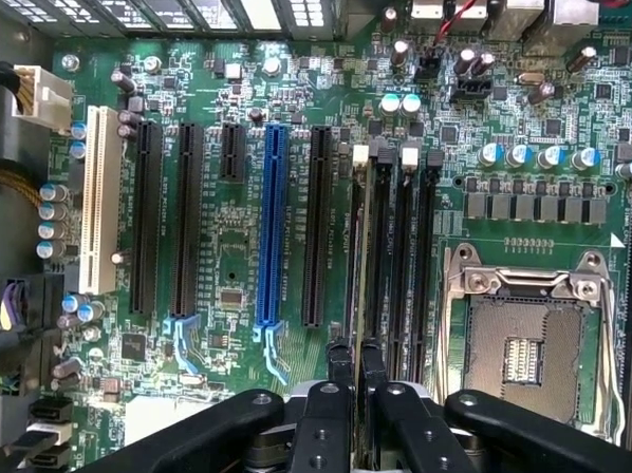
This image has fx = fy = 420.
What distance separates the motherboard near 237,288 from the open processor socket near 526,352?
=> 13.5 centimetres
How far does the camera sit from the open processor socket near 526,352?
=> 18.4 centimetres
Estimate depth: the point at 424,265.
=> 18.6 centimetres
